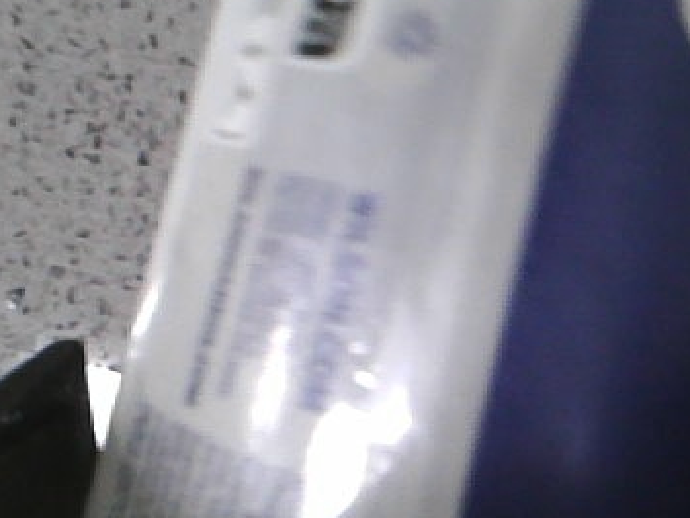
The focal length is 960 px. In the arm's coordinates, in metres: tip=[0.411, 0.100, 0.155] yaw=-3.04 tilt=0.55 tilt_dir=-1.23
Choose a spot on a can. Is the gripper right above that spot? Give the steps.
Can: pixel (450, 374)
Where the gripper would land: (436, 400)
Offset right in the picture ≈ 0.007 m
Offset up in the picture ≈ 0.005 m
Picture right, in the arm's axes = (cos(yaw), sin(yaw)) = (cos(-3.04), sin(-3.04)) = (-0.995, -0.101)
Picture up, in the arm's axes = (-sin(yaw), cos(yaw)) = (0.101, -0.995)
Move = offset right * picture right + offset up * picture up = 0.007 * (-0.995, -0.101) + 0.005 * (0.101, -0.995) = (-0.006, -0.006) m
Goal = tip + move = (0.411, 0.100) + (-0.006, -0.006) = (0.405, 0.094) m
Distance to move = sqrt((-0.006)^2 + (-0.006)^2) = 0.008 m
Lined up (within 0.02 m)? 0.008 < 0.02, so yes
